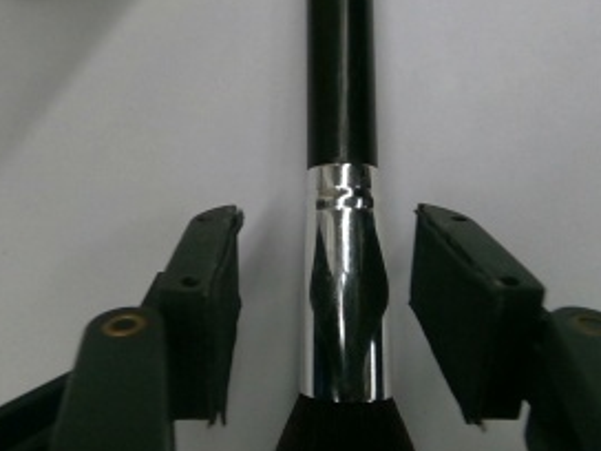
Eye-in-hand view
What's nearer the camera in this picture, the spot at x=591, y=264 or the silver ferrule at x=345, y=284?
The silver ferrule at x=345, y=284.
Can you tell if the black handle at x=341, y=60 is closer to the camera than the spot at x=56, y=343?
Yep.
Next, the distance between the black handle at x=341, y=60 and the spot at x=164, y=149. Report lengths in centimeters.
5.4 centimeters.
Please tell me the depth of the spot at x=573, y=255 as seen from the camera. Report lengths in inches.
4.8 inches.
